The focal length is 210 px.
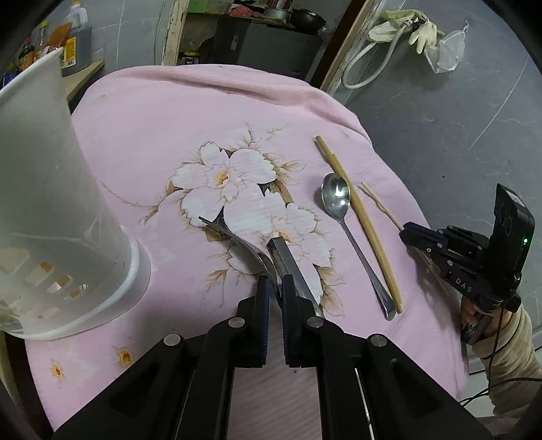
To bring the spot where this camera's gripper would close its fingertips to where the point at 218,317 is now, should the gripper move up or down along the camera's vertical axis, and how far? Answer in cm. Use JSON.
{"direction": "down", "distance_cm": 2.0}

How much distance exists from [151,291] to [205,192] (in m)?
0.089

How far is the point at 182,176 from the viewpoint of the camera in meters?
0.164

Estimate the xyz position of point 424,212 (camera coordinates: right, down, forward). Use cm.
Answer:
(61.3, -6.3, 66.9)

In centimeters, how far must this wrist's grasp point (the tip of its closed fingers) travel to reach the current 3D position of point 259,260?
1.7

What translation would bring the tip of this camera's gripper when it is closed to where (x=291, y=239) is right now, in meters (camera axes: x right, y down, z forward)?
(0.016, -0.026, 0.033)

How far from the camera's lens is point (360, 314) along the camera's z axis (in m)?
0.147

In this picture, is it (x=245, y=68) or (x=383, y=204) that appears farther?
(x=245, y=68)

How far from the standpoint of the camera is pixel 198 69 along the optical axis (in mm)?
265

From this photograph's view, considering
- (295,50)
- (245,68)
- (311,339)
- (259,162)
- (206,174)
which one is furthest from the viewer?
(295,50)

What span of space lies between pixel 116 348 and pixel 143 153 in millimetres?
168

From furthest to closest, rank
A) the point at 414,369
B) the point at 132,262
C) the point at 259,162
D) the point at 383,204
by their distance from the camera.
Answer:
1. the point at 383,204
2. the point at 259,162
3. the point at 132,262
4. the point at 414,369

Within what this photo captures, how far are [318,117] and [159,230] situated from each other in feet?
0.996

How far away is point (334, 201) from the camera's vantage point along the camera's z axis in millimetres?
192

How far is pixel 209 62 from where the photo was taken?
1.101 metres

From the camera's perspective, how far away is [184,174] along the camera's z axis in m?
0.165

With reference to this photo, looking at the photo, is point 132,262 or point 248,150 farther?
point 248,150

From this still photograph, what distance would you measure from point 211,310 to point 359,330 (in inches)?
4.39

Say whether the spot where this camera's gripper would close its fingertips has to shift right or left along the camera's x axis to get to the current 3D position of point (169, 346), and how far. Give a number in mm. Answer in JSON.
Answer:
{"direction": "left", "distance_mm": 36}

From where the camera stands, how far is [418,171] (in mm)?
655

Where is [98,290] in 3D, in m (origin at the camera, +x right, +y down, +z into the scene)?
(-0.083, 0.030, 0.070)

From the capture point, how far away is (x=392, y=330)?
14.7 cm

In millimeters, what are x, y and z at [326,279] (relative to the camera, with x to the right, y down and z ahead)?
(42, 40, 156)

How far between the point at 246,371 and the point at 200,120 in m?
0.247

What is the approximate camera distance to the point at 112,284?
7.9 cm

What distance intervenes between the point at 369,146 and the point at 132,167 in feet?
1.142

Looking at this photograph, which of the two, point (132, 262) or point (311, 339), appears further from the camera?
point (132, 262)
